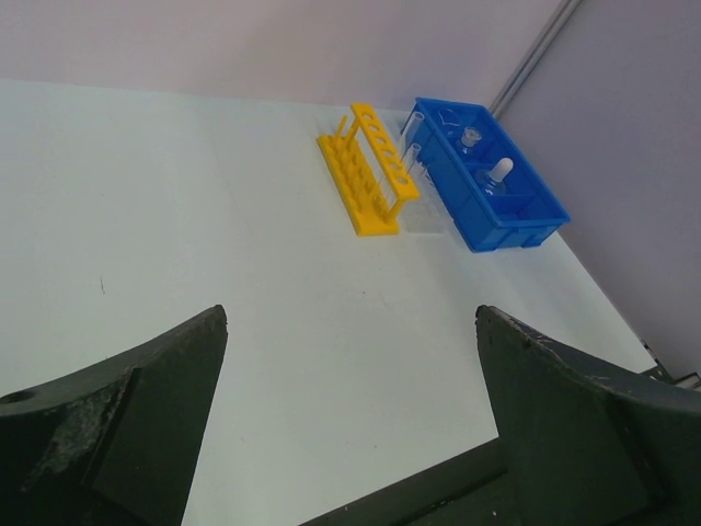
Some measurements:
Operator: If every pixel's y were replaced by height minus y, which side would the white stopper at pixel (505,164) land on, left or right?
Robot: right
Operator: If a printed copy of the photo were rotated by 180 degrees once, where would the blue bin at pixel (529,227) be, right or left?
Robot: left
